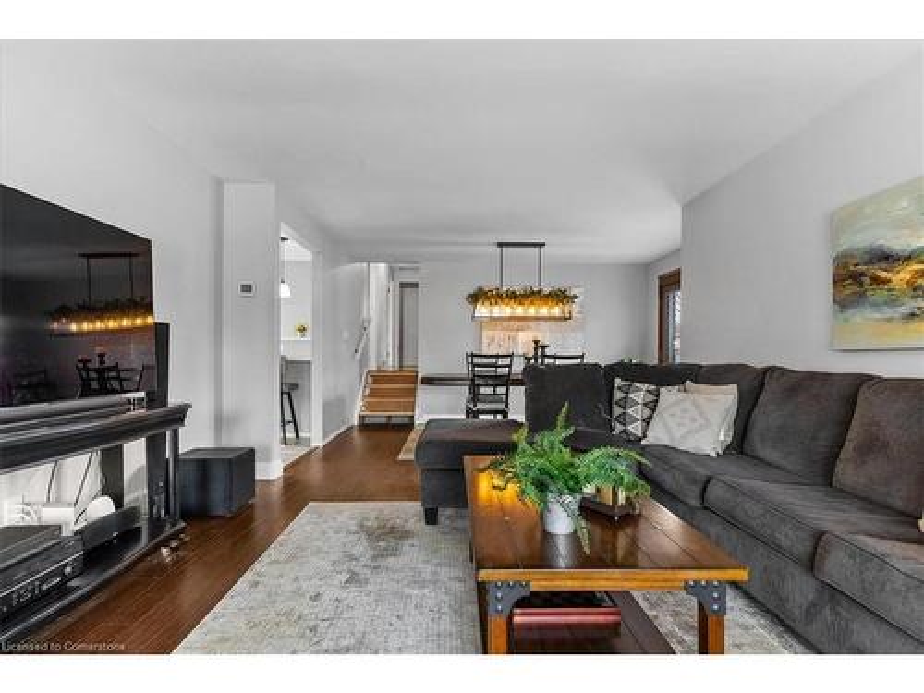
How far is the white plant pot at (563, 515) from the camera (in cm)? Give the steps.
Opposite edges: (560, 496), (560, 536)
Actual size ≈ 12.3 cm
Size in the image = 536 - 496 = 40 px
Focal length ≈ 600 px
Distance = focal length · actual size / size in the image = 600 · 12.3 / 40 = 184.5 cm
